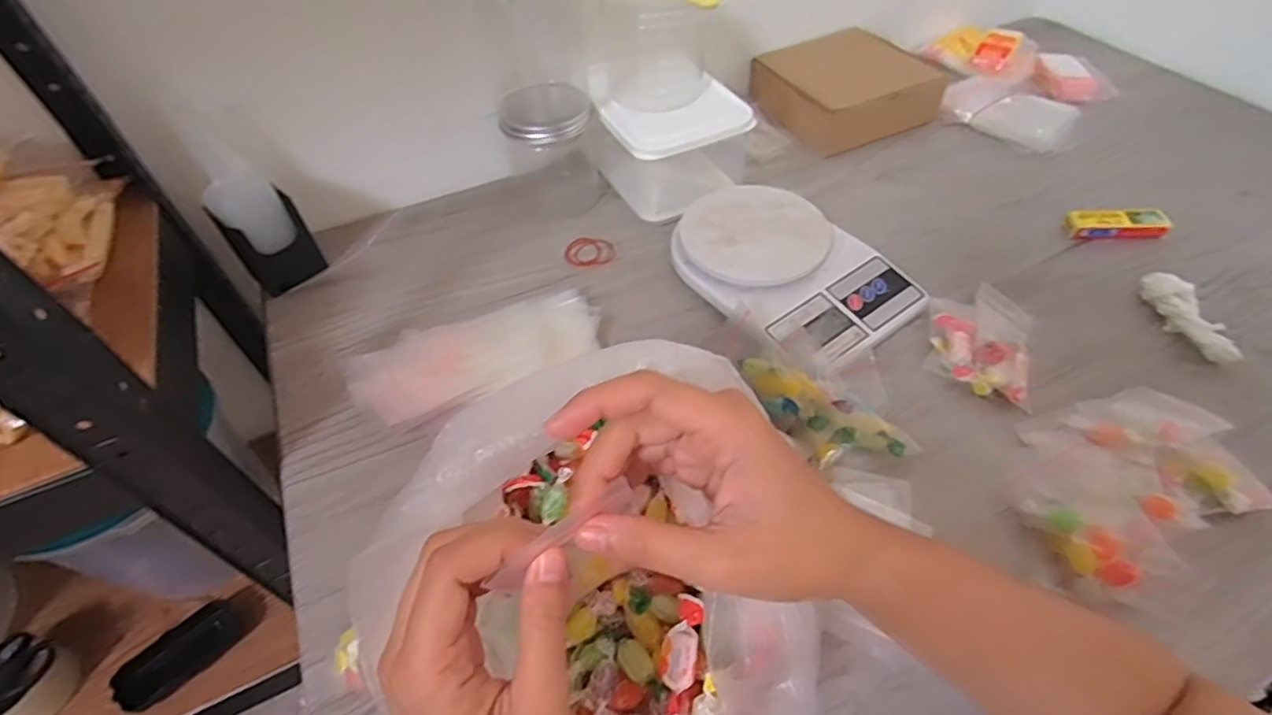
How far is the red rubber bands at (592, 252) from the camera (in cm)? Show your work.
Edge pixels: (563, 255), (614, 248)
Physical span ≈ 5.0 cm
Span in the image = √((614 - 563)² + (255 - 248)²) = 51 px
Focal length ≈ 610 px
Depth = focal length × physical span / span in the image = 610 × 5.0 / 51 = 59.8 cm
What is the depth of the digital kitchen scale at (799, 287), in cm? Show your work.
Edge pixels: (692, 203), (881, 343)
Physical span ≈ 20.6 cm
Span in the image = √((881 - 692)² + (343 - 203)²) = 235 px
Depth = focal length × physical span / span in the image = 610 × 20.6 / 235 = 53.5 cm
